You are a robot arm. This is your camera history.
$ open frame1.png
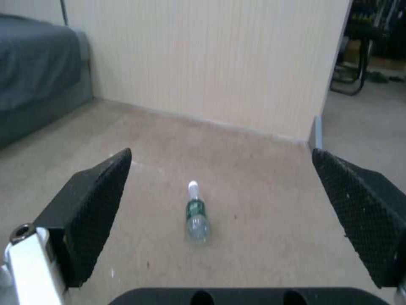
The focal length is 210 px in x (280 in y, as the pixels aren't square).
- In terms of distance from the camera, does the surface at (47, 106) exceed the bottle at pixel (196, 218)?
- yes
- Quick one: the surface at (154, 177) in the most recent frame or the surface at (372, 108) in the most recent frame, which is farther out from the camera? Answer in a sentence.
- I'd go with the surface at (372, 108) in the most recent frame.
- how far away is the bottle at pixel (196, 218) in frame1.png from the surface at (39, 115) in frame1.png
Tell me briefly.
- Just about 84.6 cm.
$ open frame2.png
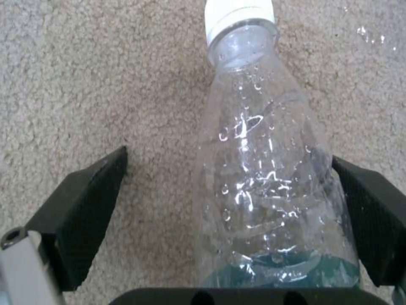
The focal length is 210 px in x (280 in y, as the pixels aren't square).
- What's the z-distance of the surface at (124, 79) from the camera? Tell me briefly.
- That's 12.6 cm.
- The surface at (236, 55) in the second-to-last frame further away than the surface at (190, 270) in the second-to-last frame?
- yes
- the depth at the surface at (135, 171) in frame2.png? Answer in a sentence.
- The camera is 12.6 cm from the surface at (135, 171) in frame2.png.
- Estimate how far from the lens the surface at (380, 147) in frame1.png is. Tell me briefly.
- The surface at (380, 147) in frame1.png sits about 109.8 cm away.
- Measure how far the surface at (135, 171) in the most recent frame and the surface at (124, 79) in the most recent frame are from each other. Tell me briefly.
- approx 4.3 cm
